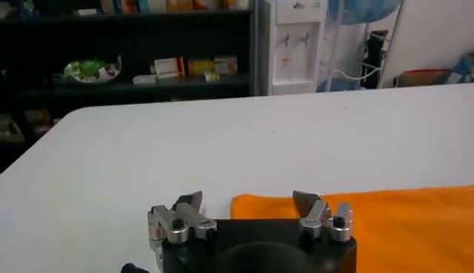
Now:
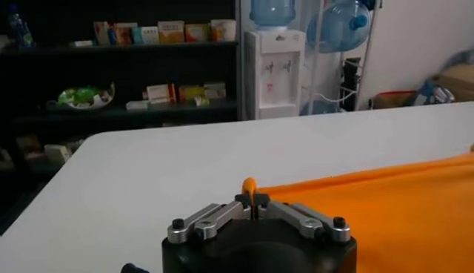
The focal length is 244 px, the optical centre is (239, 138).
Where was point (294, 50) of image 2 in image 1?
[313, 21]
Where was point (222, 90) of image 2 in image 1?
[233, 65]
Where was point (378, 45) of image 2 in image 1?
[409, 16]
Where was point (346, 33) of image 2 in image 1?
[373, 0]
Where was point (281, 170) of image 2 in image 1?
[291, 159]
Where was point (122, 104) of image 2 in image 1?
[129, 78]
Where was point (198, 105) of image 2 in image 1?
[208, 80]
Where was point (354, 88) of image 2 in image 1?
[378, 65]
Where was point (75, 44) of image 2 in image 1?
[79, 12]
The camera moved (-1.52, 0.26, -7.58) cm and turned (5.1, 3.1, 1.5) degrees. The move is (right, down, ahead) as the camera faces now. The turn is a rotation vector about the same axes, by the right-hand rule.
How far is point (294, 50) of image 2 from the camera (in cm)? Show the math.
Match in image 1: (313, 21)
Lens distortion: small
Corrected for the turn = (313, 21) rotated by (-5.1, -3.1, -1.5) degrees = (294, 46)
Disparity in y = 46 - 50 = -4 px, too small to triangulate
Estimated depth ≈ 136.3 cm
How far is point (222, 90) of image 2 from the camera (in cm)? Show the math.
Match in image 1: (233, 65)
Lens distortion: small
Corrected for the turn = (233, 65) rotated by (-5.1, -3.1, -1.5) degrees = (218, 88)
Disparity in x = 218 - 222 = -4 px, too small to triangulate
Estimated depth ≈ 167.0 cm
